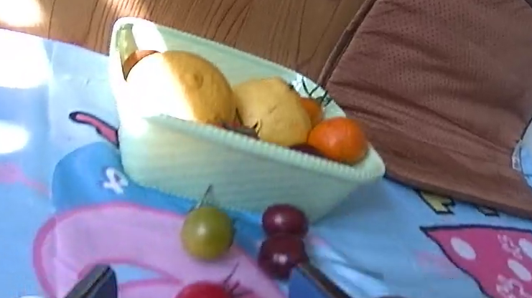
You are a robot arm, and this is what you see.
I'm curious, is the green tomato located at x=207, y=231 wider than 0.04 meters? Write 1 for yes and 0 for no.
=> 0
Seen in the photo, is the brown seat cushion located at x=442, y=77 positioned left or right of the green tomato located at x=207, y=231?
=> right
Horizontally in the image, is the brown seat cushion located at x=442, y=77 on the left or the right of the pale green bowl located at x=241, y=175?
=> right
